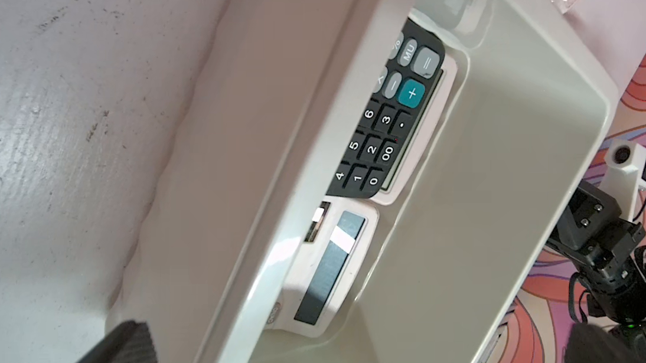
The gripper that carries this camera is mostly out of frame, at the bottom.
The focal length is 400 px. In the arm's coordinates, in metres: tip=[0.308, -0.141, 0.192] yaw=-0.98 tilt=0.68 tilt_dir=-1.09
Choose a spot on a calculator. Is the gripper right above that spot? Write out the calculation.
Calculator: at (411, 74)
Going straight down, the gripper lands at: (173, 82)
Error right in the picture ≈ 0.134 m
Error up in the picture ≈ -0.018 m, ignoring height (the point only appears above the landing spot because of the viewpoint)
Picture right, in the arm's axes = (cos(yaw), sin(yaw)) = (cos(-0.98), sin(-0.98)) = (0.557, -0.830)
Picture up, in the arm's axes = (-sin(yaw), cos(yaw)) = (0.830, 0.557)
Move = error right × picture right + error up × picture up = 0.134 × (0.557, -0.830) + (-0.018) × (0.830, 0.557) = (0.060, -0.121) m
New position = tip + move = (0.308, -0.141) + (0.060, -0.121) = (0.368, -0.262) m
Distance to move = √(0.060² + (-0.121)²) = 0.135 m
Lined up (within 0.02 m)? 0.135 ≥ 0.02, so no
